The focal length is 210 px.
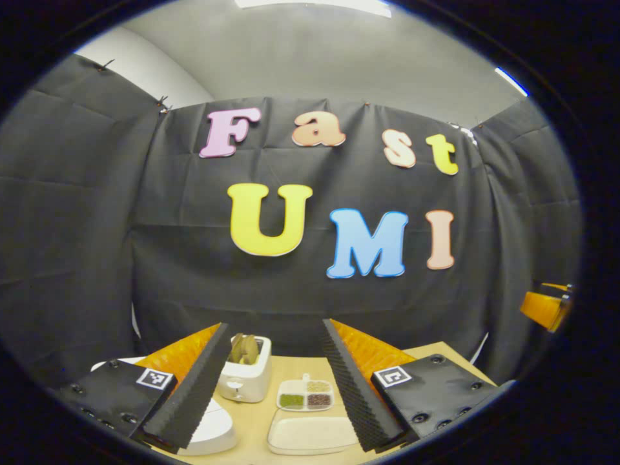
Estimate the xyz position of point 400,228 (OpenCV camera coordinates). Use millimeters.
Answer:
(364, -20, 767)

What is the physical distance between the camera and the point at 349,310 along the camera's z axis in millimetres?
747

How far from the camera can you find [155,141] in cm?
71.3

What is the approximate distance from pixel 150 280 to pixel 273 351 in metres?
0.653

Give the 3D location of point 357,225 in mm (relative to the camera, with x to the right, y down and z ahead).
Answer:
(179, -29, 756)

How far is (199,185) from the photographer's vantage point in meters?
0.731

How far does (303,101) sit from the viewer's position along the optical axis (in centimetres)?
77.8

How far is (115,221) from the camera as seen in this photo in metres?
0.546

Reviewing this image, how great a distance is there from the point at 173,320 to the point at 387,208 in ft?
3.510

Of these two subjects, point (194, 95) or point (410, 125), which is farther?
point (194, 95)

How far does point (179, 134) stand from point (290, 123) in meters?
0.529

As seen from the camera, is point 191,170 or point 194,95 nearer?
point 191,170

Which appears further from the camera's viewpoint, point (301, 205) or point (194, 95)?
point (194, 95)

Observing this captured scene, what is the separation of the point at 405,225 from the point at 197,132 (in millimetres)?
1018

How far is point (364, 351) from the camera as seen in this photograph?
96 millimetres

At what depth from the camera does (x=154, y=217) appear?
0.704 meters

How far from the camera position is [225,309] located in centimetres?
72.1

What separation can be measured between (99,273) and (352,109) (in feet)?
4.405

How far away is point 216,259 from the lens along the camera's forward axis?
2.372 feet

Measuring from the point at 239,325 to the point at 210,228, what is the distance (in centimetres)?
46.5

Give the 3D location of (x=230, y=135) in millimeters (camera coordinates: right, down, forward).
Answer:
(-323, -486, 755)
